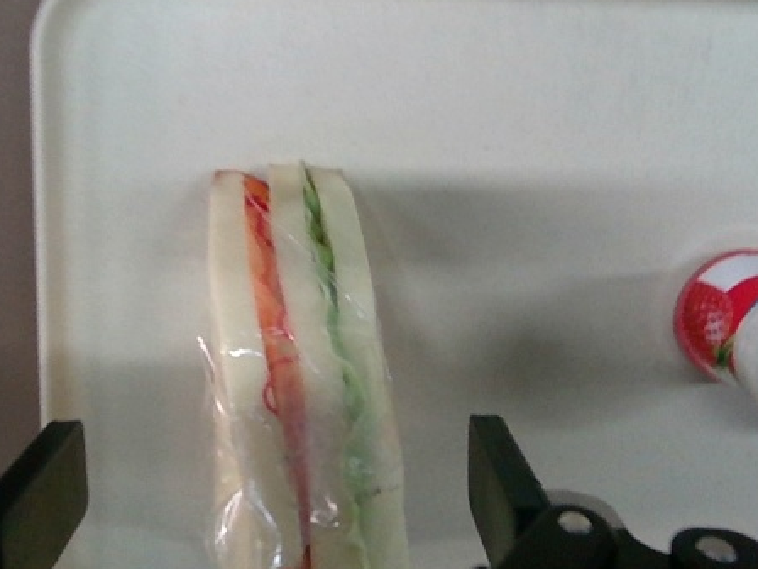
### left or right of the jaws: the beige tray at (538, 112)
Right.

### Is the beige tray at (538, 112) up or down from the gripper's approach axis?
Up.

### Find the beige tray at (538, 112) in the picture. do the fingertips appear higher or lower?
Lower.

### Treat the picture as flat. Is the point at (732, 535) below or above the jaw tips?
Below.

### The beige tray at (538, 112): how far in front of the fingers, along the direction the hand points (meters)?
0.077 m.

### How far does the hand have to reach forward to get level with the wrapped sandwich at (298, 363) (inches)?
0.5 in.

